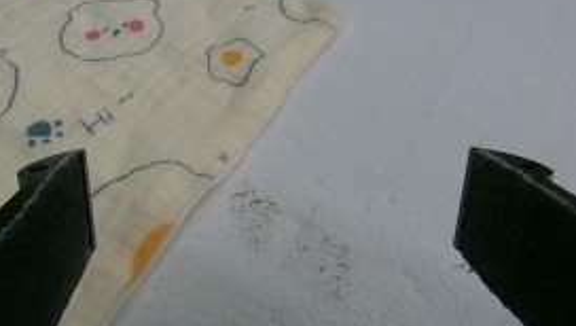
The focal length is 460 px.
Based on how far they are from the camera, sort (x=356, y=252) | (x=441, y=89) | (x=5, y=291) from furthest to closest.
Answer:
(x=441, y=89) > (x=356, y=252) > (x=5, y=291)

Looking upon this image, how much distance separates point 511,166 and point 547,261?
0.018 metres

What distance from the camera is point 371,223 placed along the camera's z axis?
0.170 m

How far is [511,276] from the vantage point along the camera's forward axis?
0.088m

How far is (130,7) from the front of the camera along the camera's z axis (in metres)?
0.233

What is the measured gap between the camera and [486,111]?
0.212m

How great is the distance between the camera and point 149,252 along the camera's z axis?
151mm

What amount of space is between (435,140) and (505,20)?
10.2cm

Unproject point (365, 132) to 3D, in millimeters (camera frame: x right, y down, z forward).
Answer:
(31, -13, 196)

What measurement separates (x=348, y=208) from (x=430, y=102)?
0.233 ft

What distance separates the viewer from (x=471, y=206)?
100mm

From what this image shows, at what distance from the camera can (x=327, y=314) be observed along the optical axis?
147 mm

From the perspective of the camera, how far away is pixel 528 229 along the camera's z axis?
0.084m

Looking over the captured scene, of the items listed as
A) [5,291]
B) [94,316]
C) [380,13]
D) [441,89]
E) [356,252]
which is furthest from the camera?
[380,13]

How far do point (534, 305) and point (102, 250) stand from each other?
124 millimetres

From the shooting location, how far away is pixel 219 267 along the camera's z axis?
15.2 cm

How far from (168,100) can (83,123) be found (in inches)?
1.46

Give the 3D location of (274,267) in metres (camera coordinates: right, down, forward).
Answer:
(-0.005, 0.035, 0.155)

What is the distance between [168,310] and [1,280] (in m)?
0.085

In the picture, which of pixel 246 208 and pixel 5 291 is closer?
pixel 5 291

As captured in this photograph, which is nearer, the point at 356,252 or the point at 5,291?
the point at 5,291

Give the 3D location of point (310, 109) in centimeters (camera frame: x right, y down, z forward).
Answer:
(0.9, -2.3, 20.1)

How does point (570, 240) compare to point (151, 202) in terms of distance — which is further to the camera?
point (151, 202)
